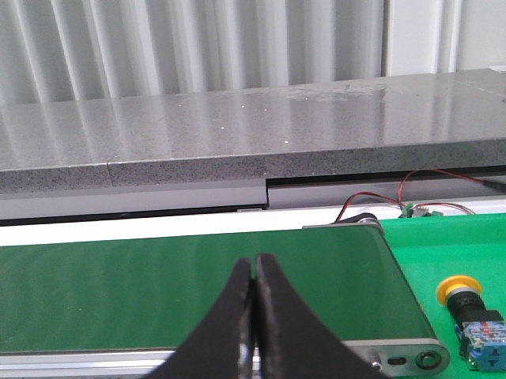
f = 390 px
Prompt: I need to line up with the green conveyor belt at x=198, y=293. How far sideways?
Response: 4.6 cm left.

Prompt: Find the gripper displacement, left-right and up-down in the camera view, that aligns it with the button at x=473, y=315.
Response: 18.0 cm right, then 14.7 cm down.

Prompt: Is the green conveyor belt at x=198, y=293 higher or lower than the gripper's aim point in the wrist camera, and by what distance?
Response: 12.7 cm down.

